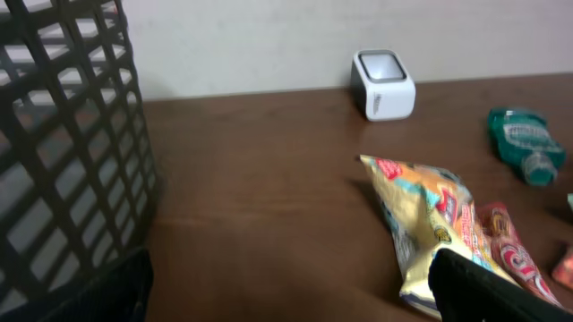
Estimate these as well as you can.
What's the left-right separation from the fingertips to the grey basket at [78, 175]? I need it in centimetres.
left by 12.9 centimetres
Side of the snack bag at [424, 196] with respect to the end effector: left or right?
right
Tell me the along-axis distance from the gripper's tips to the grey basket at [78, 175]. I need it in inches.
3.3 inches
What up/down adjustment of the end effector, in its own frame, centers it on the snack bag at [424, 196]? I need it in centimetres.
down by 7.3 centimetres
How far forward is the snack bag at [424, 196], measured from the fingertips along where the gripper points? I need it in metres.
0.153 metres
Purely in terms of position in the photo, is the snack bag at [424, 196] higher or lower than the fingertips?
higher
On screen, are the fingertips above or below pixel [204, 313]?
above
